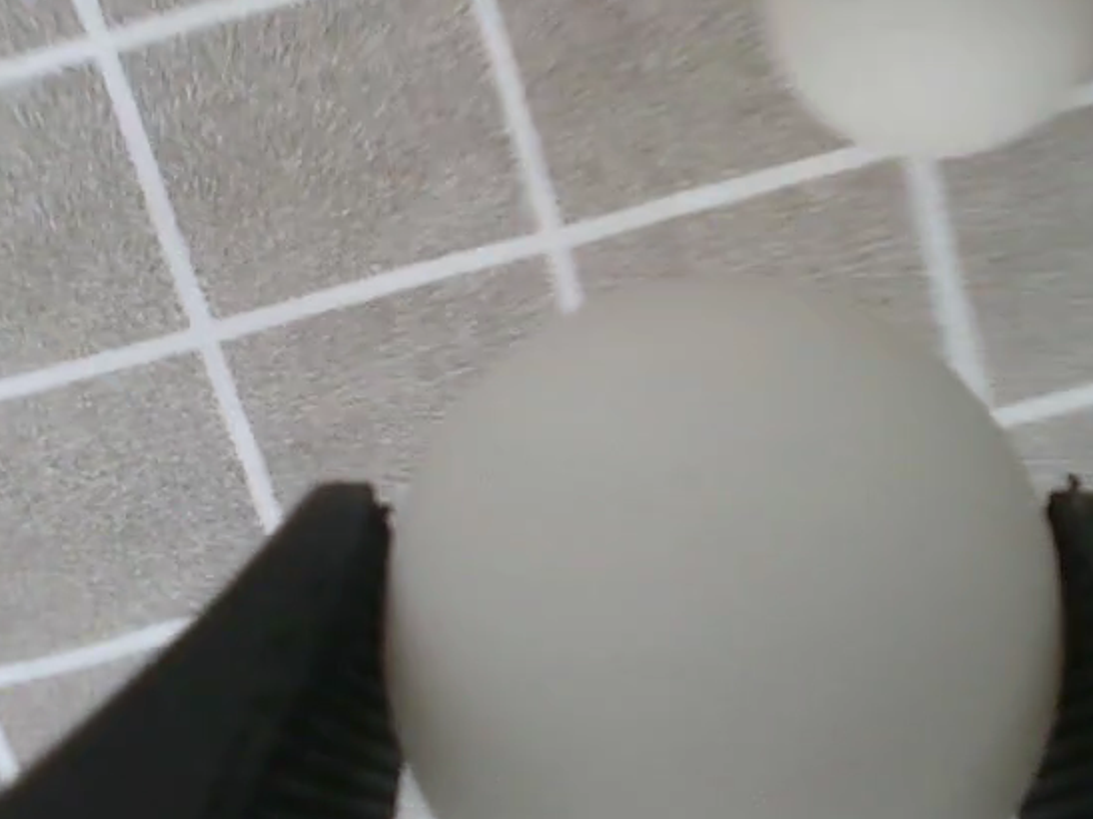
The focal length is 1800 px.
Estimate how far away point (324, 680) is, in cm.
9.5
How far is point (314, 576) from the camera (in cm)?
10.1
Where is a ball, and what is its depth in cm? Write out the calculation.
Location: (726, 584)
Endpoints: (390, 576), (1056, 576)
Size in the image = 1056 - 390 = 666 px
Real size ≈ 3.9 cm
Depth = focal length * real size / size in the image = 1800 * 3.9 / 666 = 10.5 cm
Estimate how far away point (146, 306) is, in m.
0.238
